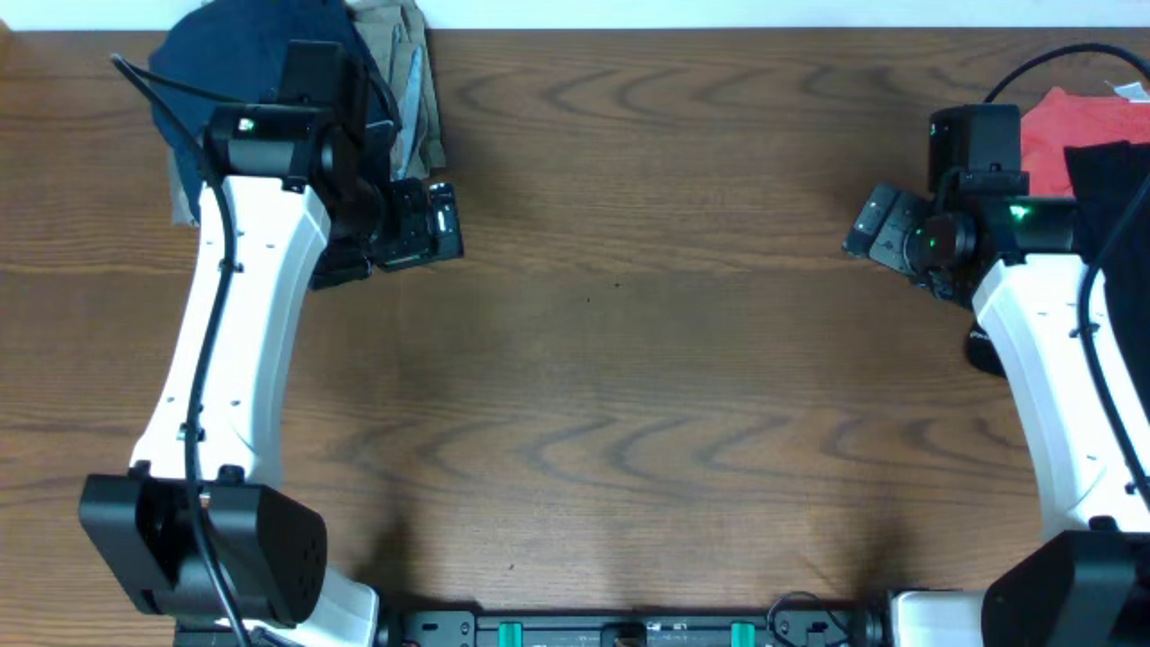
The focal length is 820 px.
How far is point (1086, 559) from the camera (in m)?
0.40
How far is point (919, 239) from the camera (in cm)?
66.4
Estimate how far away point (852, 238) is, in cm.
74.2
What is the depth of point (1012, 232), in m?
0.52
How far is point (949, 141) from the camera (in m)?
0.60
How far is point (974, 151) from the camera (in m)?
0.58
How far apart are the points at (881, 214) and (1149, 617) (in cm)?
38.9
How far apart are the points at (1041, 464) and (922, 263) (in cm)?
22.7
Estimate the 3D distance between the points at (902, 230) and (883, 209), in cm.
3.2
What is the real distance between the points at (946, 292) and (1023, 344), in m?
0.22
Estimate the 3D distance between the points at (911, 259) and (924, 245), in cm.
5.4
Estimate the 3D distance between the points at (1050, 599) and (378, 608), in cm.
50.5
